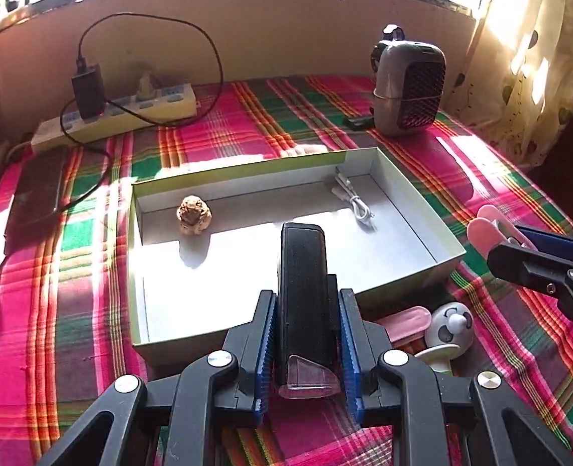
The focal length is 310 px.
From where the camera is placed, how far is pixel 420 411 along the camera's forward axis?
58 mm

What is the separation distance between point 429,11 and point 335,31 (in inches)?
9.51

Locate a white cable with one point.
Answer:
(355,205)

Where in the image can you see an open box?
(405, 275)

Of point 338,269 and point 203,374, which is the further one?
point 338,269

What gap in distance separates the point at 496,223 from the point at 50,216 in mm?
360

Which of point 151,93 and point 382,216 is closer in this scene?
point 382,216

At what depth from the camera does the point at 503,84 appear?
56.4cm

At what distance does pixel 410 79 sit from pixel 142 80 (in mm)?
371

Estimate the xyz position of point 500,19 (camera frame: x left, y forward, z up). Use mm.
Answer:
(-511, 478, 512)

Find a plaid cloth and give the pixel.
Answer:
(94, 331)

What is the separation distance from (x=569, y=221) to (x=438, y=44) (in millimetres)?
504

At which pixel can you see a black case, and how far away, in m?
(303, 280), 0.111 m

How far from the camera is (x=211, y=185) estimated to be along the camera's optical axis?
0.269 m

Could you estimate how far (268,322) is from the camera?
10.1 cm

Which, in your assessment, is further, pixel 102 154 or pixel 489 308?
pixel 102 154

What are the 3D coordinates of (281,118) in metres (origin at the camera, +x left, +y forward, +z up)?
(0.008, 0.412, 0.159)

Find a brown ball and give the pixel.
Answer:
[193, 215]

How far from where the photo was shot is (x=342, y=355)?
0.314ft

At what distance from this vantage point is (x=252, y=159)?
1.087 ft

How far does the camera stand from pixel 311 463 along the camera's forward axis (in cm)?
14.3

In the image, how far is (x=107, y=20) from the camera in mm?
342
